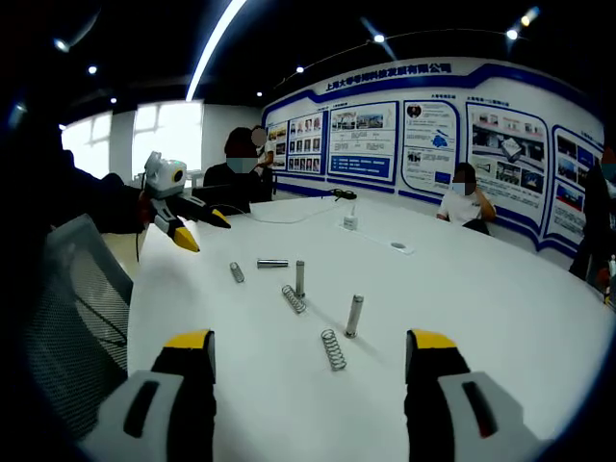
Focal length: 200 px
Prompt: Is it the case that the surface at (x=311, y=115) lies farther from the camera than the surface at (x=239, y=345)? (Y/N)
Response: Y

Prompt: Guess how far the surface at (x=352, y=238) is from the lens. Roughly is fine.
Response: around 541 millimetres

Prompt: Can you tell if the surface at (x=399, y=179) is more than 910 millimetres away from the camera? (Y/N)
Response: Y

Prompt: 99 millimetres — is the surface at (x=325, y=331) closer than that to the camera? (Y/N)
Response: N

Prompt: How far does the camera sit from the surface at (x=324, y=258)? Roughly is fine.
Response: around 421 millimetres

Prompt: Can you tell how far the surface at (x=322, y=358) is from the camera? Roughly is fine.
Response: around 188 millimetres

